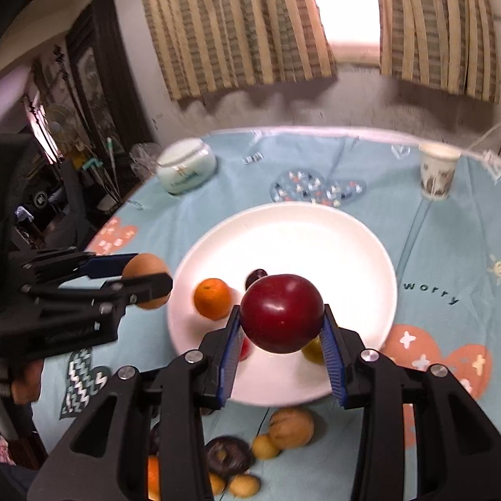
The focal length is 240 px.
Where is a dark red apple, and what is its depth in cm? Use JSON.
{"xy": [282, 308], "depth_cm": 9.8}
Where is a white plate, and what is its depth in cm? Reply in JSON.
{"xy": [319, 244], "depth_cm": 30.0}
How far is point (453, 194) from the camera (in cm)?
32.5
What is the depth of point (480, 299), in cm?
20.4
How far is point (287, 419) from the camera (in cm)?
15.6
